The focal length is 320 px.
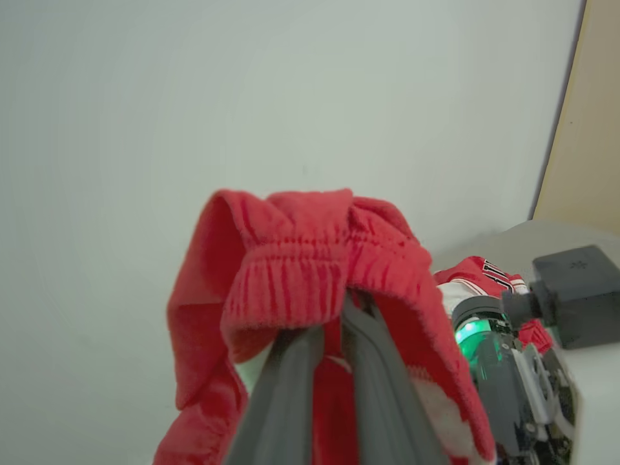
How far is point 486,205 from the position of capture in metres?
1.191

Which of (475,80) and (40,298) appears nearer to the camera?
(40,298)

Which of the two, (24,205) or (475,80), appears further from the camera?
(475,80)

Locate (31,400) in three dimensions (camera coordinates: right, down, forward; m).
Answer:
(-0.406, 0.244, 0.442)

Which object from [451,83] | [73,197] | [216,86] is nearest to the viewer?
[73,197]

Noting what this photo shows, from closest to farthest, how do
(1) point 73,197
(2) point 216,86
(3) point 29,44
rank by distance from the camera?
(3) point 29,44 < (1) point 73,197 < (2) point 216,86

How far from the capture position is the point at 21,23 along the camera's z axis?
349 mm

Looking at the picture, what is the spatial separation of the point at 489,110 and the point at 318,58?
0.719 m

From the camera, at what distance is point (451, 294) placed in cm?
53.3

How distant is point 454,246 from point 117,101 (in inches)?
41.76

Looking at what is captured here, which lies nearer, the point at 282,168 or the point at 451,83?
the point at 282,168

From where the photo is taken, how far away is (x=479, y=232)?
3.992 ft

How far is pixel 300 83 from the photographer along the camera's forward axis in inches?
22.95

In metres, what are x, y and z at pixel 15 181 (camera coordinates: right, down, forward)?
(-0.356, -0.062, 0.382)

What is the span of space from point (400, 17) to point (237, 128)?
45.0 cm

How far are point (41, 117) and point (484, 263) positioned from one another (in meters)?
0.741

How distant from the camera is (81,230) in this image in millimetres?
436

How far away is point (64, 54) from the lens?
380 mm

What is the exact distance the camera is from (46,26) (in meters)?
0.363

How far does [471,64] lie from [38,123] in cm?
99.5

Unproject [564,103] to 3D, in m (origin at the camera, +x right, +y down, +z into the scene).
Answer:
(1.101, -0.561, 1.299)

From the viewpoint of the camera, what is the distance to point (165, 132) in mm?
470

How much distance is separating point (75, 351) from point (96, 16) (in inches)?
18.03
